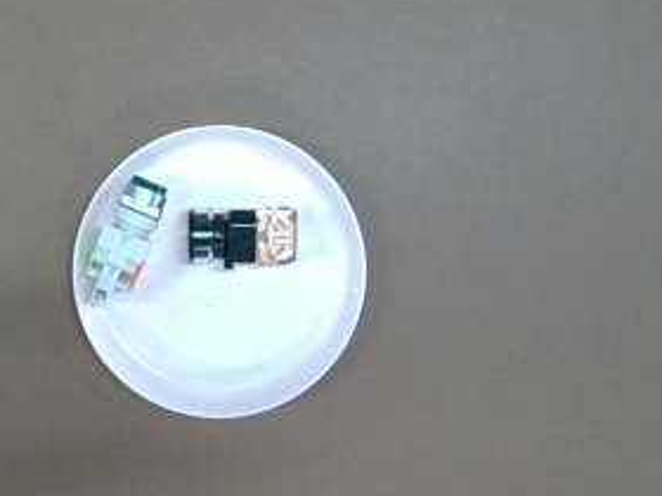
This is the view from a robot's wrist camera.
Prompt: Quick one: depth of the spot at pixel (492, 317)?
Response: 61.6 cm

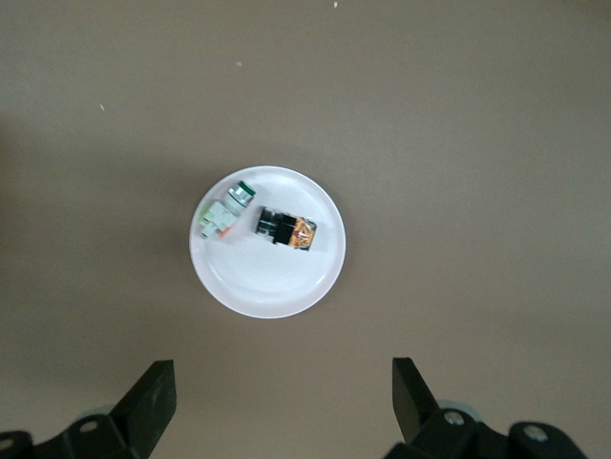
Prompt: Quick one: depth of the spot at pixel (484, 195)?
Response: 45.7 cm

